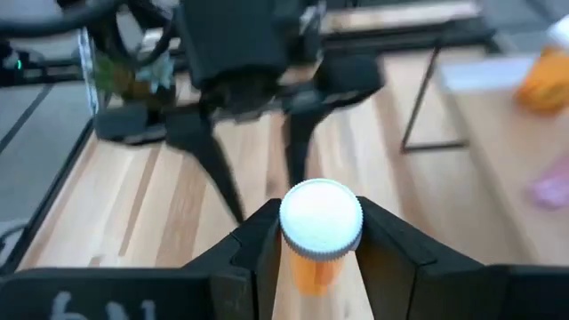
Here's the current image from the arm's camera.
Pick the item nearer the photo's left edge: the white cap seen at (321, 214) or the bottle seen at (542, 94)?

the white cap

If image x increased to the left instead, would the x of the white cap seen at (321, 214) minus the x of the bottle seen at (542, 94) be positive or negative?

positive

If y counts upward from the bottom of the image, does max(y of the bottle seen at (542, 94), y of the white cap seen at (321, 214)) equal the y of the bottle seen at (542, 94)?

yes

